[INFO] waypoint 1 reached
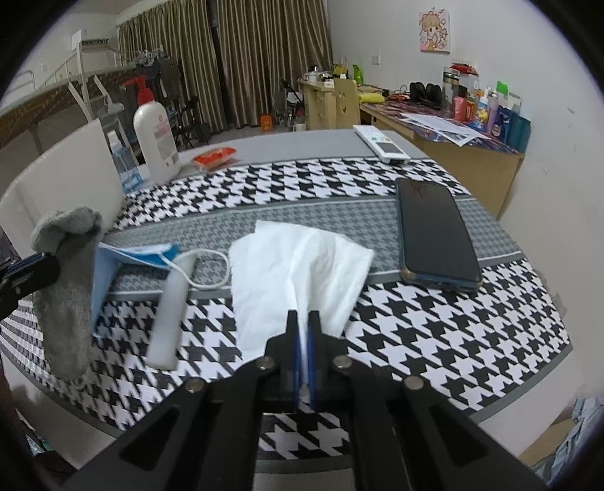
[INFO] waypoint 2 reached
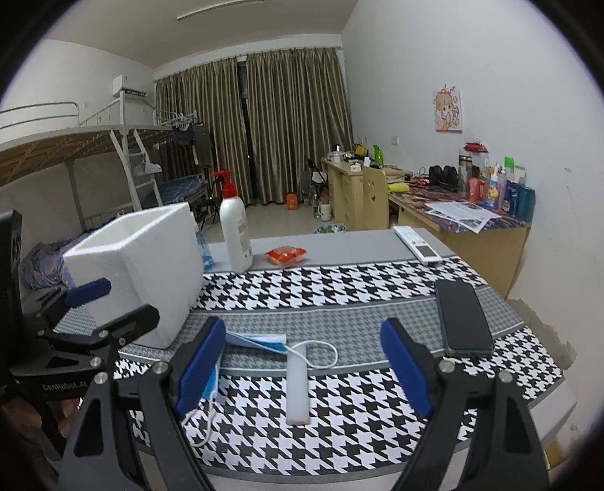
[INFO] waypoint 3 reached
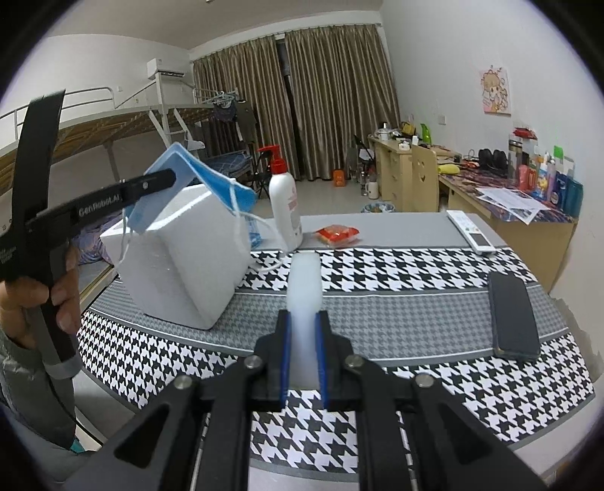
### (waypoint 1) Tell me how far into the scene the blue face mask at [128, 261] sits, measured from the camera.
18.5cm

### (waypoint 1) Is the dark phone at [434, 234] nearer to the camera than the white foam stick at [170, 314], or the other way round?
the white foam stick

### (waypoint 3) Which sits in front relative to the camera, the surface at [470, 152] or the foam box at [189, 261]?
the foam box at [189, 261]

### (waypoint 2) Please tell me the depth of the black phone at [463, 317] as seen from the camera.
26.3cm

